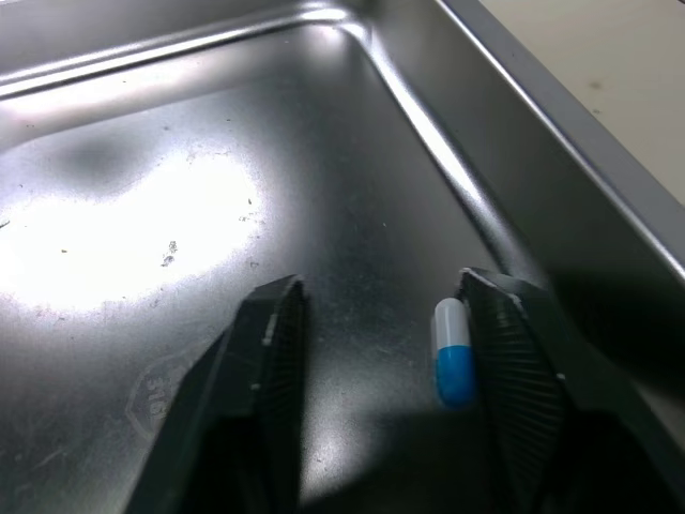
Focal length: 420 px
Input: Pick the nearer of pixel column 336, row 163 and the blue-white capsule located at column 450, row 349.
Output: the blue-white capsule located at column 450, row 349
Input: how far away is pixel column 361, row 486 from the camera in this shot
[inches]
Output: 3.2 inches
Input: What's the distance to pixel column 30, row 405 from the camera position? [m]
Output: 0.089 metres
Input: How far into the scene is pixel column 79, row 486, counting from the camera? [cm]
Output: 8.1 centimetres
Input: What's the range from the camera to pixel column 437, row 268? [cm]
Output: 10.3 centimetres
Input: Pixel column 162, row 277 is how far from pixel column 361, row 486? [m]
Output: 0.068 metres
